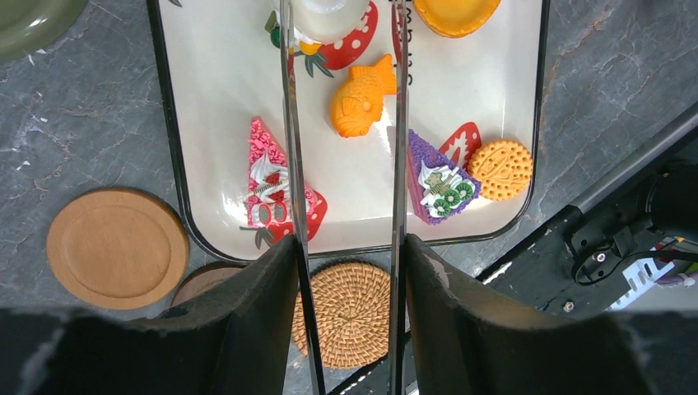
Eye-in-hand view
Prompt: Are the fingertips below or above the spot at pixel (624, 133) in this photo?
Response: In the photo, the fingertips are below the spot at pixel (624, 133).

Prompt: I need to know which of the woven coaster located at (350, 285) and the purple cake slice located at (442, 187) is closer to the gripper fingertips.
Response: closer: the purple cake slice

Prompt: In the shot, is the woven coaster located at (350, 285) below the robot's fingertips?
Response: Yes.

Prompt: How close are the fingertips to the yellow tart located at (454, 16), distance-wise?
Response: Approximately 0.175 meters.

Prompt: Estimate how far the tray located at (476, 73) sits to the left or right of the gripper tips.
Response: About 0.095 meters right, I think.

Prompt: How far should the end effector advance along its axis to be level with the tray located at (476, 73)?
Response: Around 0.161 meters to go.

